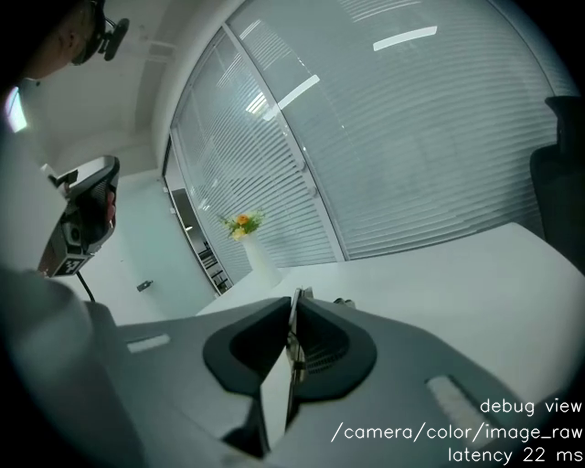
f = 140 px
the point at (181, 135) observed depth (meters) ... 0.892
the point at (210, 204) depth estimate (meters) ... 0.921
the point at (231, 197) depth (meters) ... 0.764
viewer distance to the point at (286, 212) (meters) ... 0.590
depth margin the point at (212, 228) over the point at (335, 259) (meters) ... 0.510
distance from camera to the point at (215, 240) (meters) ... 1.078
